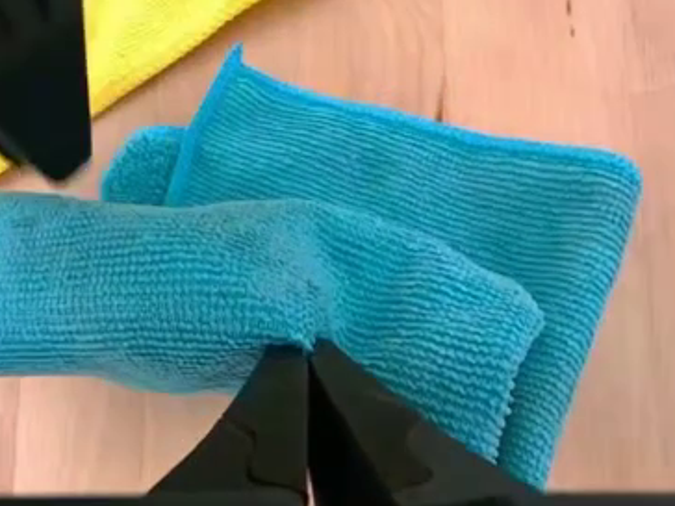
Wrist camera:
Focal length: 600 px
(1) Does the surface at <80, 427> sit beyond the 10 in mark from the camera?
a) Yes
b) No
Solution: b)
(2) Does the surface at <670, 375> sit beyond the 10 in mark from the camera?
a) No
b) Yes
Solution: a)
(3) Does the surface at <67, 310> sit beyond the 2 in mark from the camera?
a) No
b) Yes
Solution: b)
(4) Does the surface at <318, 110> sit beyond the 9 in mark from the camera?
a) Yes
b) No
Solution: b)
(5) Does the surface at <672, 275> sit beyond the 4 in mark from the camera?
a) Yes
b) No
Solution: a)
(6) Does the surface at <353, 37> sit beyond the 15 in mark from the camera?
a) No
b) Yes
Solution: a)
(7) Would you say the surface at <345, 164> lies more than 10 in from where the camera is?
a) No
b) Yes
Solution: a)
